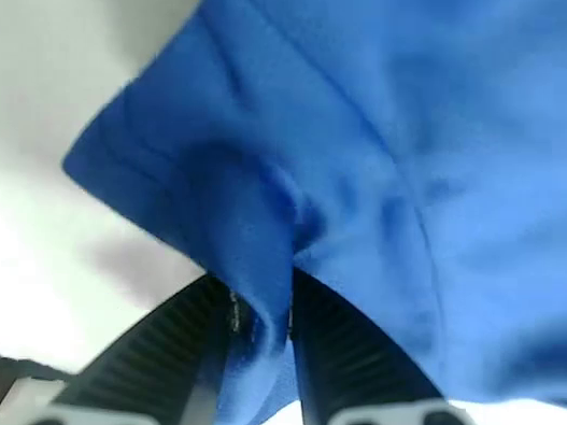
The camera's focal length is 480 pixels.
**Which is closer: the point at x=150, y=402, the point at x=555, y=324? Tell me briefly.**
The point at x=150, y=402 sits closer.

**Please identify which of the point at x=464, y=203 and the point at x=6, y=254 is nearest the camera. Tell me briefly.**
It looks like the point at x=464, y=203 is nearer.

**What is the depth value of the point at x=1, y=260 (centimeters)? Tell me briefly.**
Around 15.6 centimetres.

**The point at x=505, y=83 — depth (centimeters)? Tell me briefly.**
The depth is 9.4 centimetres.

